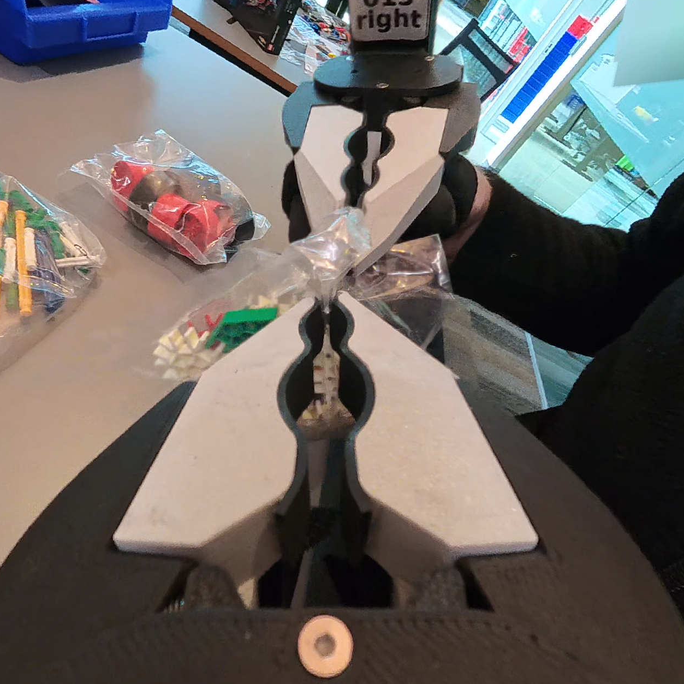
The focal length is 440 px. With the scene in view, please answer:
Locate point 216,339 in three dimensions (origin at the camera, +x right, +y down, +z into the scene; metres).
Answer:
(-0.044, -0.001, 0.150)

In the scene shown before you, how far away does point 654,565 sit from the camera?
18.2 cm

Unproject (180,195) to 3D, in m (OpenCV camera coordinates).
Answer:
(-0.126, -0.114, 0.337)

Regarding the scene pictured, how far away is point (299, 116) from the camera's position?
0.656ft

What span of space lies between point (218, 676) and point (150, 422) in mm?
48

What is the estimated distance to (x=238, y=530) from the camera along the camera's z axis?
65 mm

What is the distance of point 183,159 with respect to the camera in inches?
14.29

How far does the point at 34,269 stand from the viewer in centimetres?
26.9

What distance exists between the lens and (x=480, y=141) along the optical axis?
186.61 inches

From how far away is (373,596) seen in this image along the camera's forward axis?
24.4cm

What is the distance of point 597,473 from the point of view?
8.75 inches

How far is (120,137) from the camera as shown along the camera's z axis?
0.40m

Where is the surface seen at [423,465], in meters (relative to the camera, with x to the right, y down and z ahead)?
(0.014, 0.021, 0.076)
